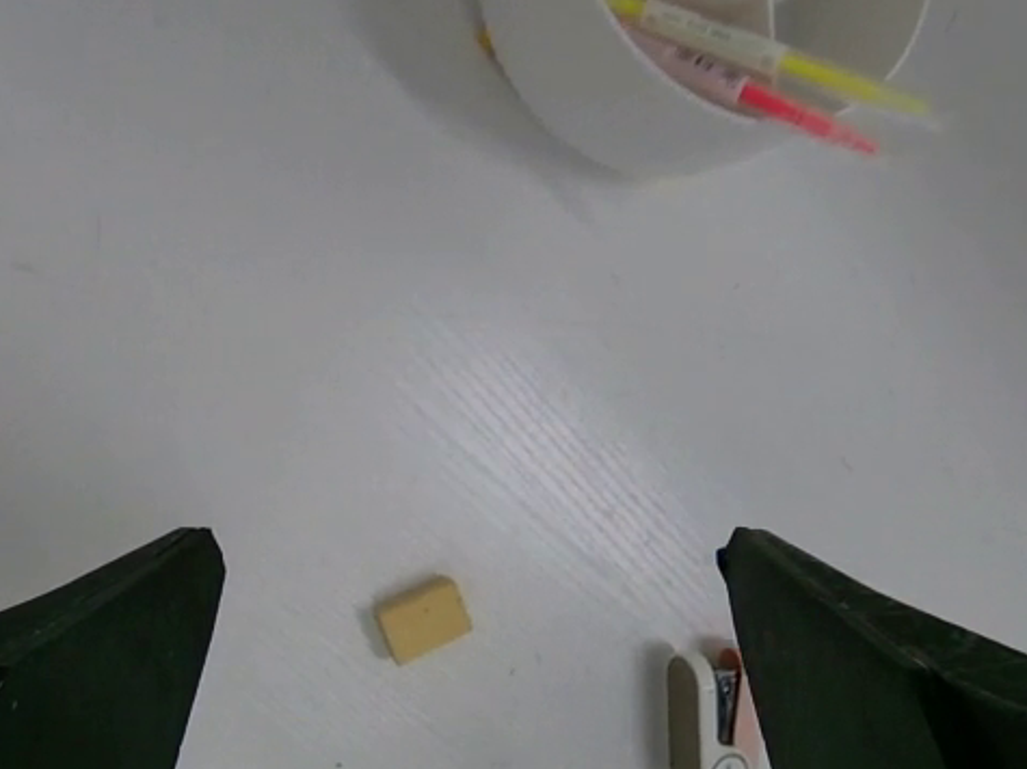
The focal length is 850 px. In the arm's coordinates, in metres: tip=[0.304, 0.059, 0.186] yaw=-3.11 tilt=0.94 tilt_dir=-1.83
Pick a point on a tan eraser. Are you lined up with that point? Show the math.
Tan eraser: at (424, 618)
Going straight down, the gripper lands at: (316, 492)
Error right in the image ≈ 0.039 m
Error up in the image ≈ -0.048 m
Image right, in the arm's axes = (cos(yaw), sin(yaw)) = (cos(-3.11), sin(-3.11)) = (-1.000, -0.032)
Image up, in the arm's axes = (-sin(yaw), cos(yaw)) = (0.032, -1.000)
Move = error right × image right + error up × image up = 0.039 × (-1.000, -0.032) + (-0.048) × (0.032, -1.000) = (-0.041, 0.047) m
Goal = tip + move = (0.304, 0.059) + (-0.041, 0.047) = (0.263, 0.106) m
Distance to move = √((-0.041)² + 0.047²) = 0.062 m
Lined up (within 0.02 m)? 0.062 ≥ 0.02, so no
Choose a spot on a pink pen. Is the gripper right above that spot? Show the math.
Pink pen: at (703, 74)
Going straight down, the gripper lands at: (316, 492)
Error right in the image ≈ 0.111 m
Error up in the image ≈ 0.137 m
Image right, in the arm's axes = (cos(yaw), sin(yaw)) = (cos(-3.11), sin(-3.11)) = (-1.000, -0.032)
Image up, in the arm's axes = (-sin(yaw), cos(yaw)) = (0.032, -1.000)
Move = error right × image right + error up × image up = 0.111 × (-1.000, -0.032) + 0.137 × (0.032, -1.000) = (-0.107, -0.141) m
Goal = tip + move = (0.304, 0.059) + (-0.107, -0.141) = (0.197, -0.082) m
Distance to move = √((-0.107)² + (-0.141)²) = 0.177 m
Lined up (within 0.02 m)? 0.177 ≥ 0.02, so no
